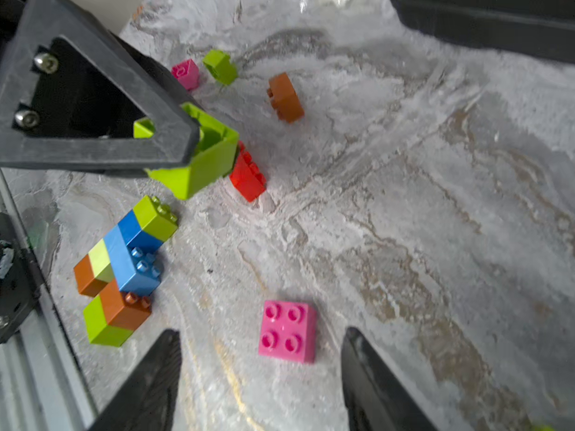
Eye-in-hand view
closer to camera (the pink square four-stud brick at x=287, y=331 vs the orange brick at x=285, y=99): The pink square four-stud brick.
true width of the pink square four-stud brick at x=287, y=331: 4 centimeters.
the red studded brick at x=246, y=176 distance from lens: 27 centimeters.
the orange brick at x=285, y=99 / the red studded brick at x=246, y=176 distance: 8 centimeters.
